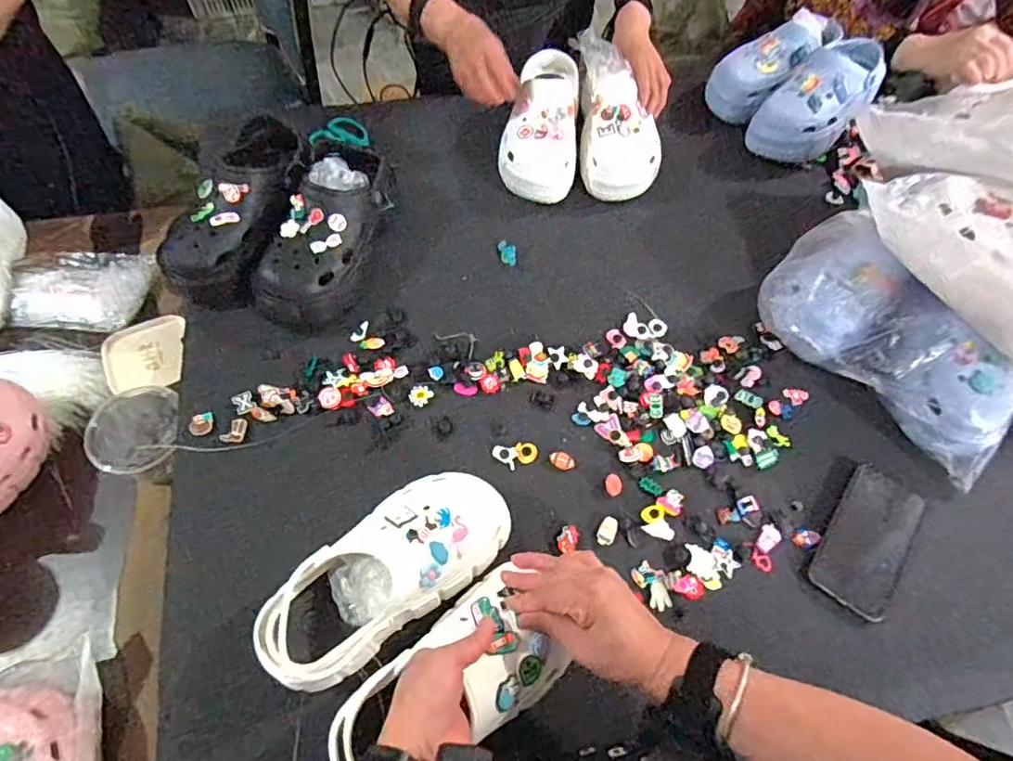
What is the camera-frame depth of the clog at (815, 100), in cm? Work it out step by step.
Edge pixels: (878, 42), (764, 158)
Physical size across the line of sight ~ 24.9 cm
Size in the image = sqrt((878 - 764)**2 + (158 - 42)**2) = 163 px
Focal length ~ 570 px
Distance = focal length * physical size / size in the image = 570 * 24.9 / 163 = 87.1 cm
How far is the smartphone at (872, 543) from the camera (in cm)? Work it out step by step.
Edge pixels: (898, 483), (839, 605)
Physical size across the line of sight ~ 14.7 cm
Size in the image = sqrt((898 - 839)**2 + (605 - 483)**2) = 136 px
Distance = focal length * physical size / size in the image = 570 * 14.7 / 136 = 61.6 cm
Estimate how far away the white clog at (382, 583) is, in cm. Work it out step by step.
Edge pixels: (264, 670), (495, 488)
Physical size across the line of sight ~ 27.9 cm
Size in the image = sqrt((495 - 264)**2 + (670 - 488)**2) = 294 px
Distance = focal length * physical size / size in the image = 570 * 27.9 / 294 = 54.1 cm
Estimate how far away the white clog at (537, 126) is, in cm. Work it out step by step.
Edge pixels: (545, 49), (540, 204)
Physical size across the line of sight ~ 23.2 cm
Size in the image = sqrt((545 - 540)**2 + (204 - 49)**2) = 155 px
Distance = focal length * physical size / size in the image = 570 * 23.2 / 155 = 85.3 cm
